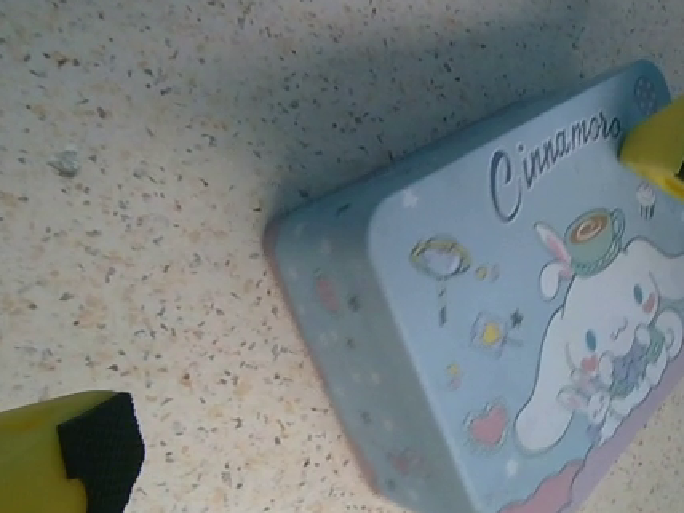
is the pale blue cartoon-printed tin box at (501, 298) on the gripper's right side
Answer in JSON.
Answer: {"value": true}
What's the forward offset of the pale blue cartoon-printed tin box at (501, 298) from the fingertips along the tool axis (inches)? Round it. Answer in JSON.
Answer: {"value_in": 4}
